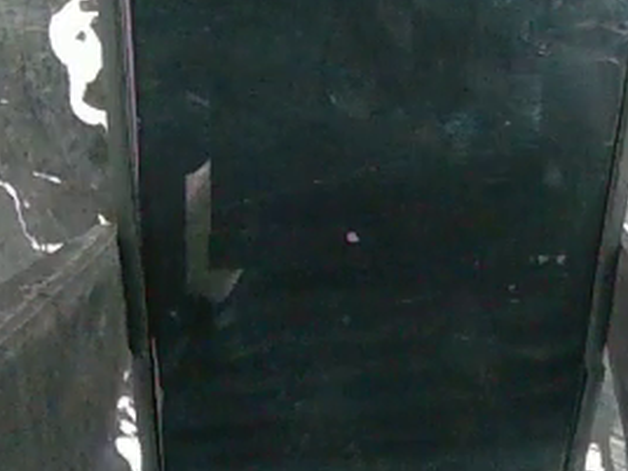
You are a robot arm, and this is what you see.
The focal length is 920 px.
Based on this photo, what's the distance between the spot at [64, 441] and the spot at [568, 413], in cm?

7.4 cm

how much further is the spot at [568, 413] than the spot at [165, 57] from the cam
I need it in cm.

2.2 cm

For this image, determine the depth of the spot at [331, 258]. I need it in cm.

13.1 cm

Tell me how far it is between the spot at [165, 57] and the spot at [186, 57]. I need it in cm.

0.3 cm

